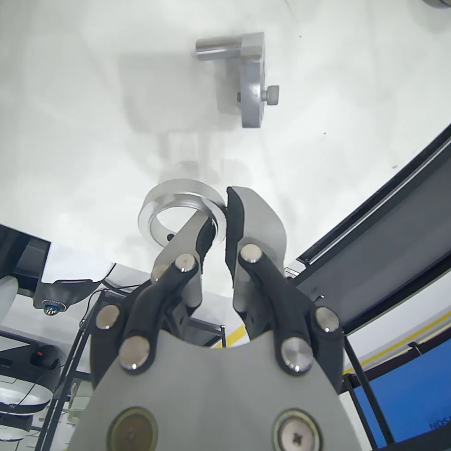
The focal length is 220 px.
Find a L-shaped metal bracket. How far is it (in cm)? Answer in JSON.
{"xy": [249, 81], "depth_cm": 10.0}
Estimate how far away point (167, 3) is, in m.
0.099
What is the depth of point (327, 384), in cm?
5.1
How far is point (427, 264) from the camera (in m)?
0.560
